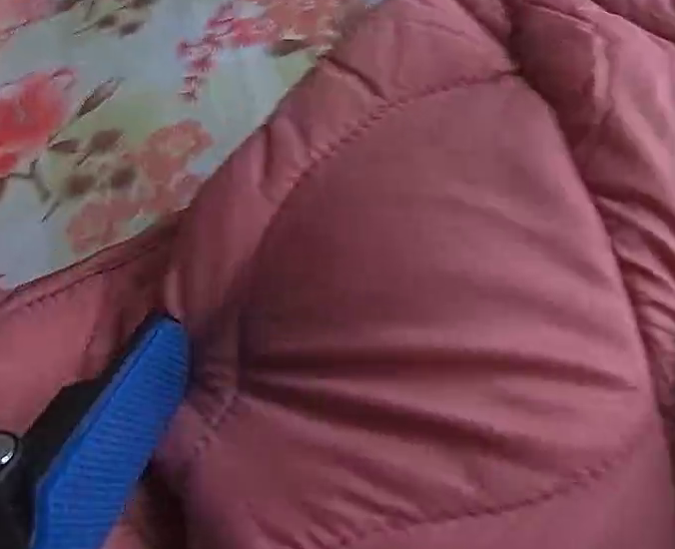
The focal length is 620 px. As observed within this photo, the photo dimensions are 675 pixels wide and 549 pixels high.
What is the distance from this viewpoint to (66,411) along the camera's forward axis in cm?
9.2

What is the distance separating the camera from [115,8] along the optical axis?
30.8cm

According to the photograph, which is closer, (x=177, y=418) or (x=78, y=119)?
(x=177, y=418)

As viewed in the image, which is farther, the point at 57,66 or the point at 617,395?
the point at 57,66

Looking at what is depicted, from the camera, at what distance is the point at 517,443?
0.10 m

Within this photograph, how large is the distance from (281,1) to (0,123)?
0.523 ft

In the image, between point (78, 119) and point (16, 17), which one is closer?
point (78, 119)

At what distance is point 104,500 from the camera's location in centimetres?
9.0

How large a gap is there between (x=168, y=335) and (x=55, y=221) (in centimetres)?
14.8

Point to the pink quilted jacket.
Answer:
[546,191]

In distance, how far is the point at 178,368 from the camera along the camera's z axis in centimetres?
11.8

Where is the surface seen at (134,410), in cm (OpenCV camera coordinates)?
(-3.6, 2.5, 10.3)

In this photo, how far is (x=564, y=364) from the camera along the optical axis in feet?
0.32

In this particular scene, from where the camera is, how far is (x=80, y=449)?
0.278 feet

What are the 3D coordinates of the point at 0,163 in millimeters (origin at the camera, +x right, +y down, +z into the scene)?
(-161, -43, 255)

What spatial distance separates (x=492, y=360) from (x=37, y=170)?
22.8cm

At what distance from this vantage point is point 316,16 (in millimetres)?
280

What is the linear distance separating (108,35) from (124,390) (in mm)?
256
